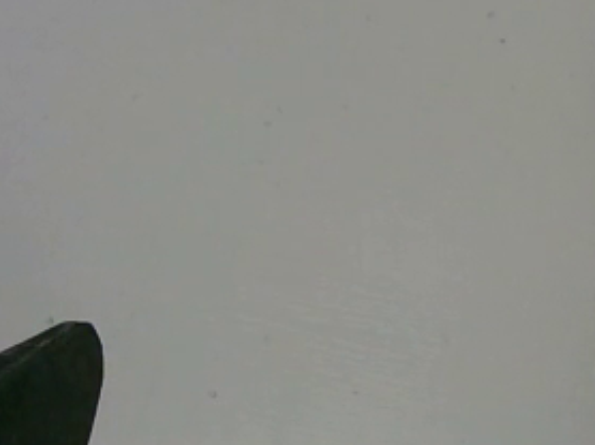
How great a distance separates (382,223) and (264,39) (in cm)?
14.9

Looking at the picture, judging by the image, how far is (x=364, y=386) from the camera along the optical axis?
480 mm

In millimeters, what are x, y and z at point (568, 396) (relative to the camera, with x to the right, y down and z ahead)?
(177, 114, 531)

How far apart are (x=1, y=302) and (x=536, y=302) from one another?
0.34 m

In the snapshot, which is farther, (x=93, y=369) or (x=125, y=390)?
(x=125, y=390)

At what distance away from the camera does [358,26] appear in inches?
24.08

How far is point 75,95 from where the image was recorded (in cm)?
49.8

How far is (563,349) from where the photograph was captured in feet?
1.79

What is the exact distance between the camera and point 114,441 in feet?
1.37

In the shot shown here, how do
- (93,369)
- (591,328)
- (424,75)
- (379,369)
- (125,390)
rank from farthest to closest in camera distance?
(424,75) → (591,328) → (379,369) → (125,390) → (93,369)

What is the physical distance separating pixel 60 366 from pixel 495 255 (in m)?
0.46

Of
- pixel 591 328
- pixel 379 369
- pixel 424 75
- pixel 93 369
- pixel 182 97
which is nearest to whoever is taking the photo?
pixel 93 369

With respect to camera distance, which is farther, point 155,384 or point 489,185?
point 489,185

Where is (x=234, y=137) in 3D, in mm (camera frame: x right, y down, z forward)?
(-38, -52, 525)

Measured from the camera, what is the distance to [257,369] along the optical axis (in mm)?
461

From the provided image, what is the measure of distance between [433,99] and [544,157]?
0.10m

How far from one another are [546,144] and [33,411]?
56.4cm

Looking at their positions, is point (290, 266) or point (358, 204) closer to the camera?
point (290, 266)

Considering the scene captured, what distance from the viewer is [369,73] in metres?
0.59

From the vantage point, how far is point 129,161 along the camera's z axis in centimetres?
49.1

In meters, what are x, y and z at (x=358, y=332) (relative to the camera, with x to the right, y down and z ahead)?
(0.037, 0.065, 0.495)

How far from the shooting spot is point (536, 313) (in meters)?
0.55

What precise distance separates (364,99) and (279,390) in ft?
0.73
